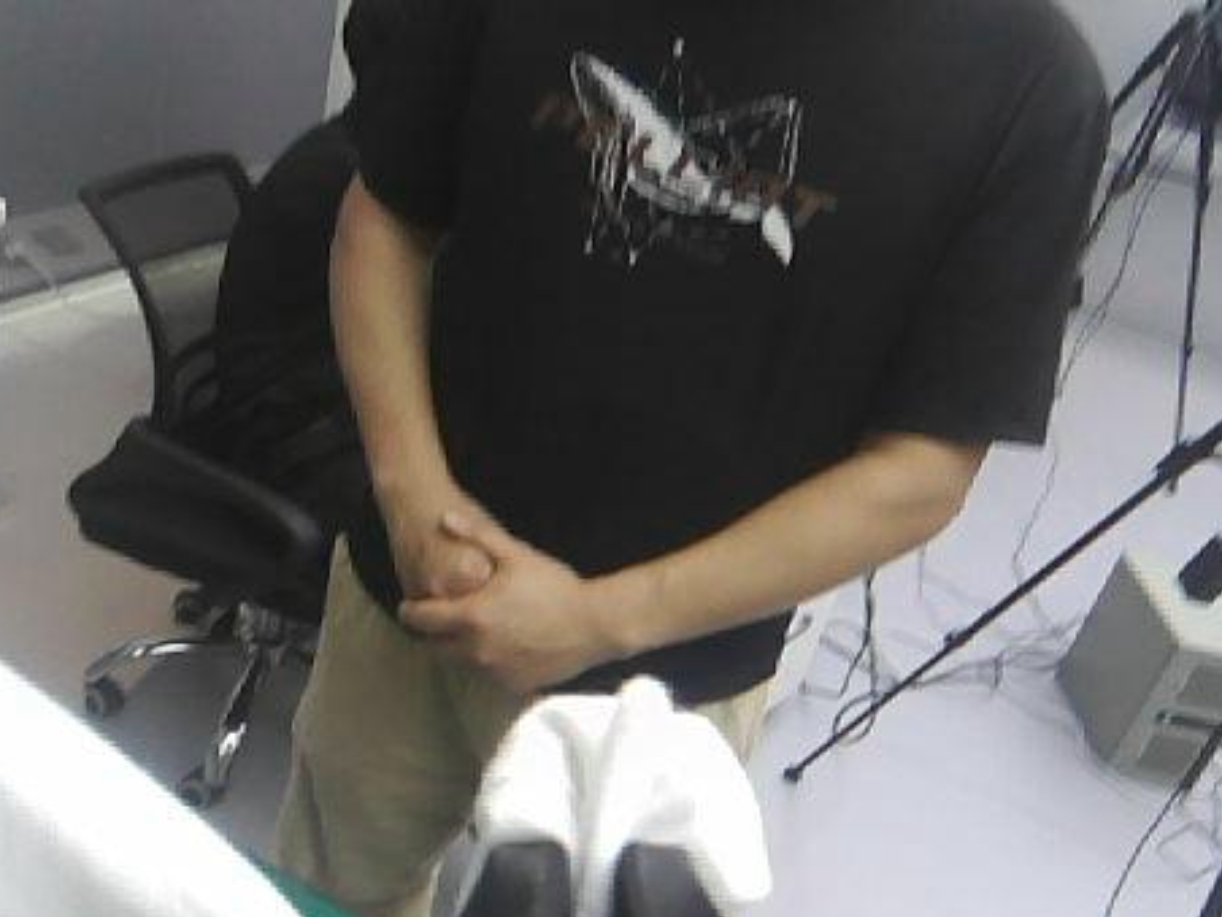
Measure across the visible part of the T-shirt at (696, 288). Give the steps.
Real span ~ 41.5 cm
Opposite edges: (433, 288), (1071, 288)
Apparent span = 1071 - 433 = 638 px
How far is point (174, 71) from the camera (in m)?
3.34
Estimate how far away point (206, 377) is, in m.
1.99
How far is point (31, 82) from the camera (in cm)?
299.0
